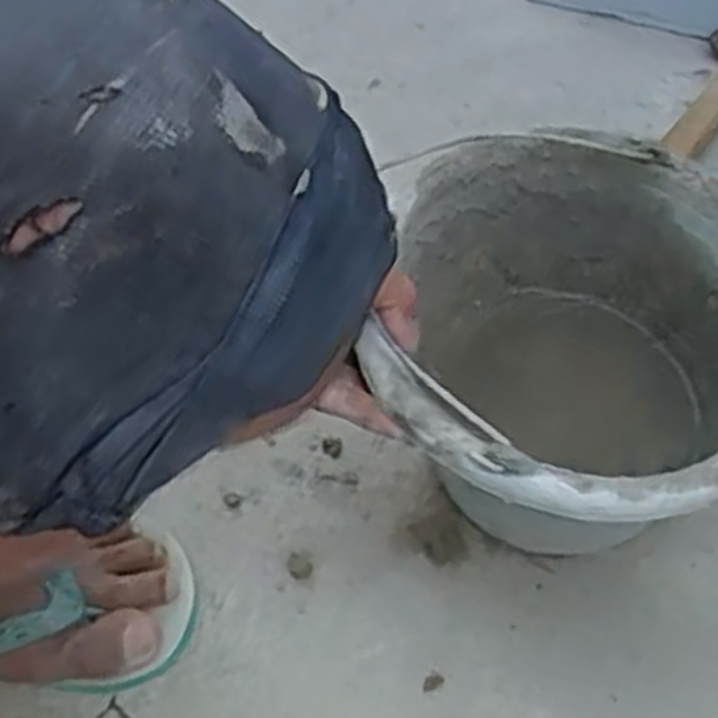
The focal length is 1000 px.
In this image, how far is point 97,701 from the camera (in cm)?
58.5

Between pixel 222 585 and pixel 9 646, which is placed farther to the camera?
pixel 222 585

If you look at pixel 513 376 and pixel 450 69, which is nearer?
pixel 513 376

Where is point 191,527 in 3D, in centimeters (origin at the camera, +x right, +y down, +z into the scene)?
(-10.2, 10.4, 64.9)

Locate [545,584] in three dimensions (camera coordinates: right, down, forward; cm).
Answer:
(11.3, 13.6, 60.4)

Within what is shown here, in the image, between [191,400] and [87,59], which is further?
[191,400]

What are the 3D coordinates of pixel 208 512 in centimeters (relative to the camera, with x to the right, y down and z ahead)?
(-9.3, 9.6, 65.7)

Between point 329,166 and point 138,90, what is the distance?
0.170 ft

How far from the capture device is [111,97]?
217 millimetres

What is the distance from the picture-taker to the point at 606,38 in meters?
0.966

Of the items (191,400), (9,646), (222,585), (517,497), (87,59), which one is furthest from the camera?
(222,585)

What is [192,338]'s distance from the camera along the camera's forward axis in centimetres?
23.0

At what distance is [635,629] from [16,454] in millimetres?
442

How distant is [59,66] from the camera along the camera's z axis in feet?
0.717

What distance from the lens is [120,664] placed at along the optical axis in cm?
57.8

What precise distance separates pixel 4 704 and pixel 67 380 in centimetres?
42.2

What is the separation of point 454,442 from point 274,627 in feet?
0.638

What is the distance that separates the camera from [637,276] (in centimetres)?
63.9

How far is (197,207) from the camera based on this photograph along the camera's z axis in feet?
0.724

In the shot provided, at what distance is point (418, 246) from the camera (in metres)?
0.590

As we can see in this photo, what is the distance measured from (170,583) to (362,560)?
4.41 inches

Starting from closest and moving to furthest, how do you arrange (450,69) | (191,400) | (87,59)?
(87,59) → (191,400) → (450,69)
